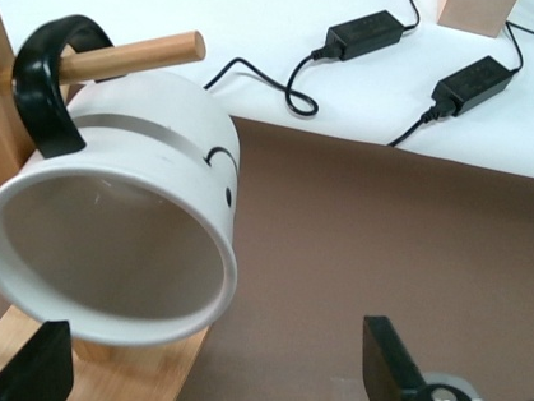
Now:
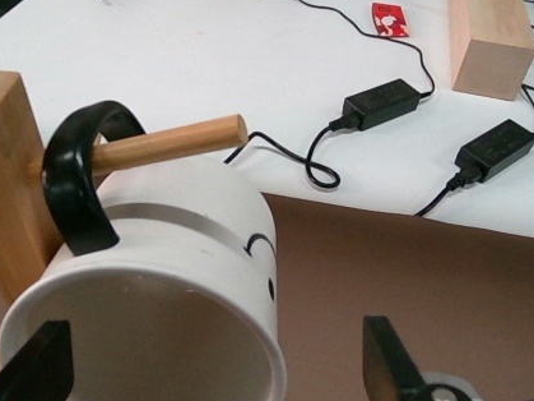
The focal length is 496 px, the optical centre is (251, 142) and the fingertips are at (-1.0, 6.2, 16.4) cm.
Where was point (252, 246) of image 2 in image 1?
[212, 158]
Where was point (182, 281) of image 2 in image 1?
[143, 183]
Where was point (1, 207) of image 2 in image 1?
out of view
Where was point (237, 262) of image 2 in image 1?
[196, 170]
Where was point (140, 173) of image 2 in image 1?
[110, 86]
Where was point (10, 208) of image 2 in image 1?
out of view
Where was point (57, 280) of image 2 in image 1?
[28, 178]
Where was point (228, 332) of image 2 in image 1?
[185, 232]
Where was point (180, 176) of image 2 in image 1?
[147, 91]
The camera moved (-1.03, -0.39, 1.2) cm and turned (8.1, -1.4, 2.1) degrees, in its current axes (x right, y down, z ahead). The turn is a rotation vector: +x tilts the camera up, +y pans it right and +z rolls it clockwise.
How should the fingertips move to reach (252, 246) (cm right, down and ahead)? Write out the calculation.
Match in image 1: (212, 158)
Lens distortion: small
Without the rotation = (212, 158) rotated by (-8.1, 1.4, -2.1) degrees = (226, 230)
Parallax in x = 226 - 252 = -26 px
Pixels from centre = 226 - 251 = -25 px
Depth = (focal length * move right - pixels from centre * move ahead) / parallax = (496 * (-1.03) - (-25) * 1.2) / (-26) = (-510.88 - (-30)) / (-26) = -480.88 / (-26) = 18.5 cm
Right of the camera = (x - centre x) * depth / focal length = (252 - 251) * 18.5 / 496 = 0.0 cm
Down from the camera = (y - centre y) * depth / focal length = (246 - 142) * 18.5 / 496 = 3.9 cm
Offset = (right, down, depth) - fingertips = (0.0, 3.9, 18.5) - (-1.0, 6.2, 16.4) = (1.0, -2.3, 2.1) cm
Between the fingers? no
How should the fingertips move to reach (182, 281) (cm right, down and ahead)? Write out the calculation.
Match in image 1: (143, 183)
Lens distortion: small
Without the rotation = (143, 183) rotated by (-8.1, 1.4, -2.1) degrees = (156, 258)
Parallax in x = 156 - 182 = -26 px
Pixels from centre = 156 - 251 = -95 px
Depth = (focal length * move right - pixels from centre * move ahead) / parallax = (496 * (-1.03) - (-95) * 1.2) / (-26) = (-510.88 - (-114)) / (-26) = -396.88 / (-26) = 15.3 cm
Right of the camera = (x - centre x) * depth / focal length = (182 - 251) * 15.3 / 496 = -2.1 cm
Down from the camera = (y - centre y) * depth / focal length = (281 - 142) * 15.3 / 496 = 4.3 cm
Offset = (right, down, depth) - fingertips = (-2.1, 4.3, 15.3) - (-1.0, 6.2, 16.4) = (-1.1, -1.9, -1.1) cm
Between the fingers? no
